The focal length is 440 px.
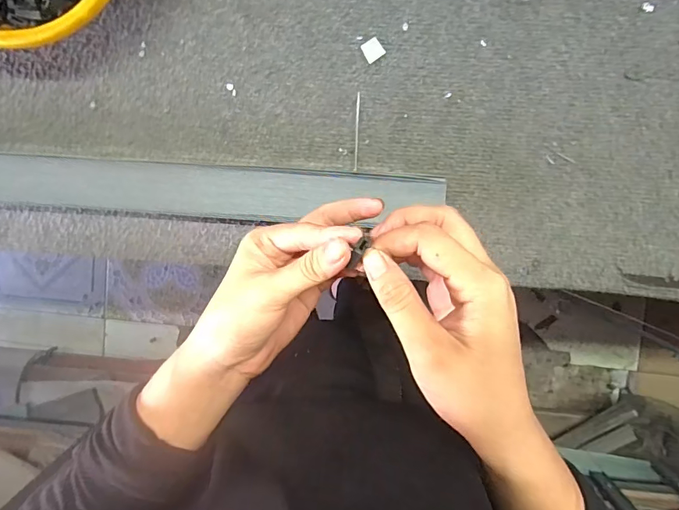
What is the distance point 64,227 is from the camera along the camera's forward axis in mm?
392

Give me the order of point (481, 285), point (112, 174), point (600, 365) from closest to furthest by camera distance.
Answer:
1. point (481, 285)
2. point (112, 174)
3. point (600, 365)

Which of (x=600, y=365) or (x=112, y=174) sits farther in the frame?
(x=600, y=365)

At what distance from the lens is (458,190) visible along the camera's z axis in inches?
14.90

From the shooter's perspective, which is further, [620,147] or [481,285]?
[620,147]

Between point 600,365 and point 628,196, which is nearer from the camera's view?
point 628,196

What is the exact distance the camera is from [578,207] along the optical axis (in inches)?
14.88

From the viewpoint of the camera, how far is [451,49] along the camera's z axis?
359mm

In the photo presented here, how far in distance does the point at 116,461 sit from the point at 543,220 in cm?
36.3

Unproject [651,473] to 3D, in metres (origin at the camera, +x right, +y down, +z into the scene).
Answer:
(0.679, 0.471, 1.015)

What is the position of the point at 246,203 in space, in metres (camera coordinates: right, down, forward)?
(-0.078, -0.044, 0.363)

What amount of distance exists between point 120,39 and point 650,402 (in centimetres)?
145.0

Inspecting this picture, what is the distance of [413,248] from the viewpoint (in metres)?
0.232

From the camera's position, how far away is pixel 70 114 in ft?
1.236

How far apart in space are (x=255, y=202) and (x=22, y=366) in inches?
46.95

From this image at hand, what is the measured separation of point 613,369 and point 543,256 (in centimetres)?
124.0

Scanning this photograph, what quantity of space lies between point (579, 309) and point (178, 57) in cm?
134.6

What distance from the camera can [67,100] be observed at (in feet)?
1.230

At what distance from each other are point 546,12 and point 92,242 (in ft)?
1.430

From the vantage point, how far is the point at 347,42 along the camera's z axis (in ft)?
1.182

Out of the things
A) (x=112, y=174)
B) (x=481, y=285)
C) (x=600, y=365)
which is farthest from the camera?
(x=600, y=365)

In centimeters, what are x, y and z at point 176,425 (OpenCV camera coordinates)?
(-10.2, 10.4, 28.0)

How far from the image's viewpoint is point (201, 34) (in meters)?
0.362
